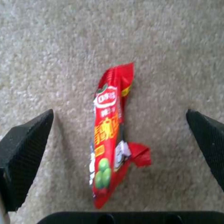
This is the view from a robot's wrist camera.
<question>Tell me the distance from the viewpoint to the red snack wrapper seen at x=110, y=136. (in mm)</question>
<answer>around 104 millimeters</answer>
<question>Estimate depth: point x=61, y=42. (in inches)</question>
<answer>around 5.1 inches</answer>
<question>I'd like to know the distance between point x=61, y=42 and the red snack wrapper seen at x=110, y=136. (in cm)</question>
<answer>around 7.6 centimeters</answer>
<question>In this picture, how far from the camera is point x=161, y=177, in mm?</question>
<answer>around 113 millimeters</answer>
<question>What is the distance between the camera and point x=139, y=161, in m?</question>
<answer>around 0.090 meters</answer>
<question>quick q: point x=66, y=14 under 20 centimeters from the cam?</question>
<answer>yes</answer>
